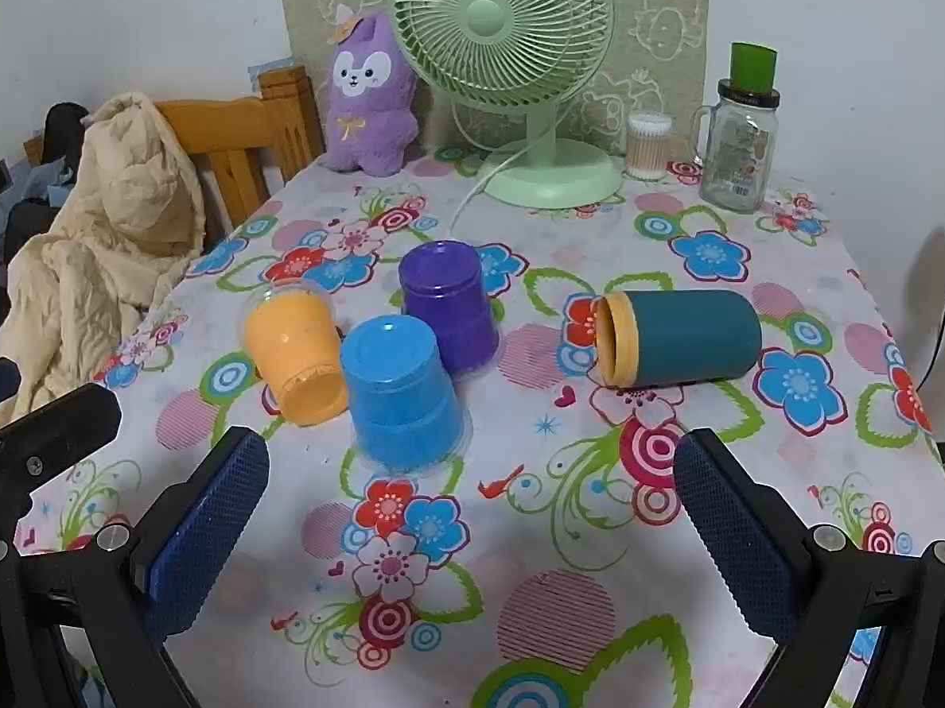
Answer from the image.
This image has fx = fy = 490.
<question>Out of the blue cup at (404,410) and the purple plush rabbit, which is larger in reality?
[1] the purple plush rabbit [2] the blue cup</question>
<answer>[1]</answer>
<question>Which way along the image's horizontal axis does the orange cup at (289,331) need to go to meet the purple cup at (440,274)? Choose left or right.
[1] left [2] right</question>
<answer>[2]</answer>
<question>Imagine the robot picked up the blue cup at (404,410) and placed it at the purple plush rabbit. Would it have moved the object closer to the camera or farther from the camera?
[1] farther [2] closer</question>
<answer>[1]</answer>
